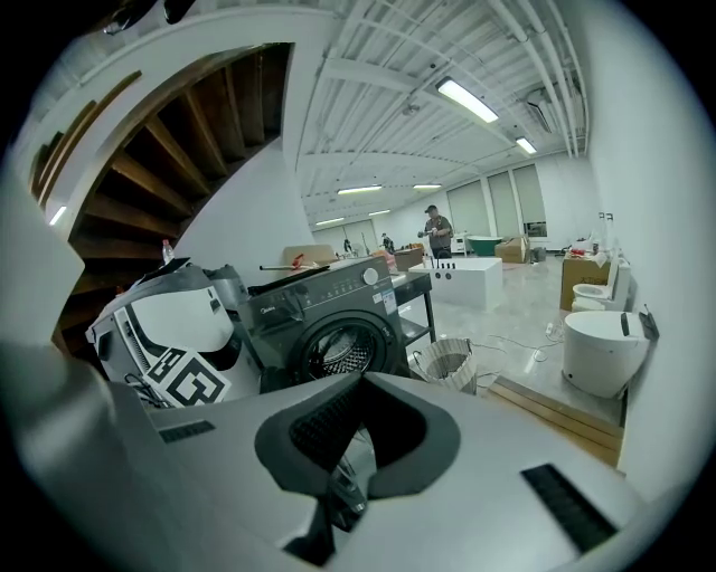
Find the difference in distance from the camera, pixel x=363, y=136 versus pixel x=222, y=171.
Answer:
roughly 1.05 m
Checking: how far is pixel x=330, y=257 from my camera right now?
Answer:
roughly 2.03 m
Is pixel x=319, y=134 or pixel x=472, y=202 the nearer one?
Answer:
pixel x=319, y=134
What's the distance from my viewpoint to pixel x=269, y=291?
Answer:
roughly 0.57 m
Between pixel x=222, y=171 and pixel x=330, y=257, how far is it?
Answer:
roughly 1.64 m
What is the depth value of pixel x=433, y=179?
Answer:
roughly 5.33 m
